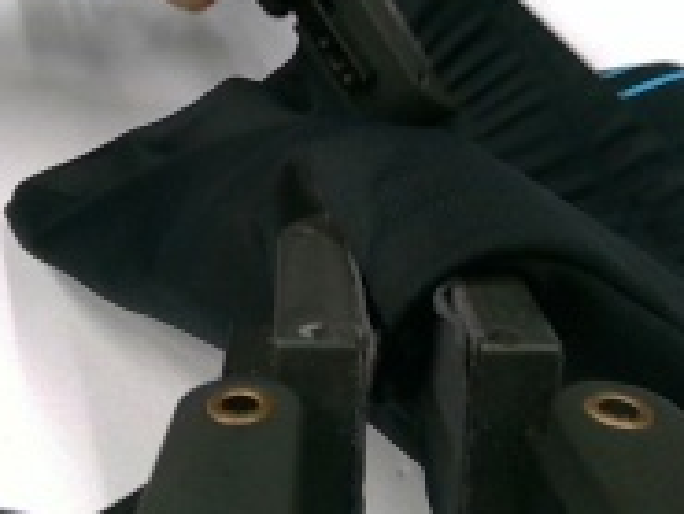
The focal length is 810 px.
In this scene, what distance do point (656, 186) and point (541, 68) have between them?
3.8cm

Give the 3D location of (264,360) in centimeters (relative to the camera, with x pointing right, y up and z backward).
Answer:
(-0.8, -1.1, -8.6)

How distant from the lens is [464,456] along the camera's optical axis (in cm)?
7.7

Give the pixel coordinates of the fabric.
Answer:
(630,220)

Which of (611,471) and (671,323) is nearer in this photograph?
(611,471)

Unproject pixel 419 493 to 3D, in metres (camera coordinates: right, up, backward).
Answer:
(0.017, -0.054, -0.186)

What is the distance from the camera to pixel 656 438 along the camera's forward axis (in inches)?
2.60

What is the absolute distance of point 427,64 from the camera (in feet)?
0.640

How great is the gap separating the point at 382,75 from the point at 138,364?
0.098m

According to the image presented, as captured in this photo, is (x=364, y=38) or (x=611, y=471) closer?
(x=611, y=471)

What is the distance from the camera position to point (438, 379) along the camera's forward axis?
3.32 inches

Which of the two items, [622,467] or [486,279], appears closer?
[622,467]

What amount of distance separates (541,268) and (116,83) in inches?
8.92

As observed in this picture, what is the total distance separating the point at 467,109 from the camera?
19.7cm

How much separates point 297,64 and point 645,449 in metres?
0.168

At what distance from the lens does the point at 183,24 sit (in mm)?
303

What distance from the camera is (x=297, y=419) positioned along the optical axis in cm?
6.8

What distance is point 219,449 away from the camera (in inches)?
2.50
